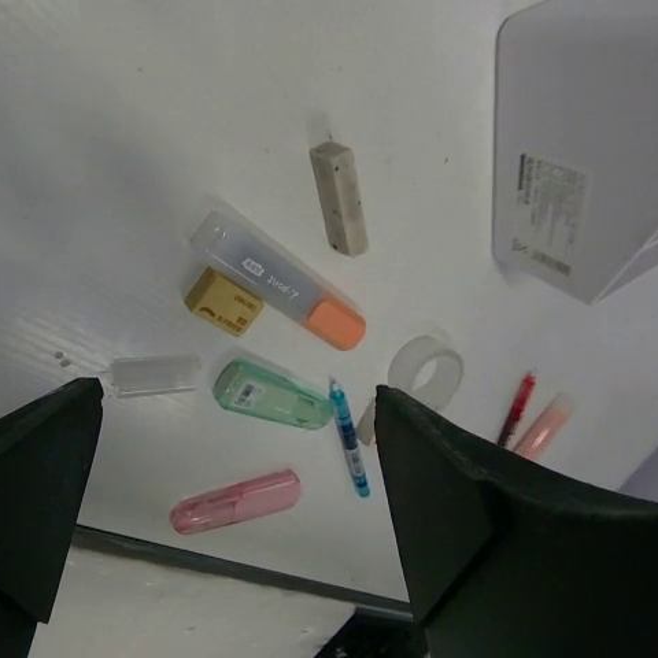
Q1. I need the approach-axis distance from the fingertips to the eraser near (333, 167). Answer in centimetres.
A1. 12.7 cm along the approach axis.

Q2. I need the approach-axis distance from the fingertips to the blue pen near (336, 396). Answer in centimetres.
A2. 9.9 cm along the approach axis.

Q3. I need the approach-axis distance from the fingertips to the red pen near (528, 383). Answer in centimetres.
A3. 16.7 cm along the approach axis.

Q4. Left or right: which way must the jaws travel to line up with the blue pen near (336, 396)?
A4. For the blue pen near (336, 396), it's right.

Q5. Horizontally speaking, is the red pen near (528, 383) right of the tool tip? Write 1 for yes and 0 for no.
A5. 1

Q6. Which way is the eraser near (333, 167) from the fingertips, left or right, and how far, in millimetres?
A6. 39 mm to the right to line up with the eraser near (333, 167).

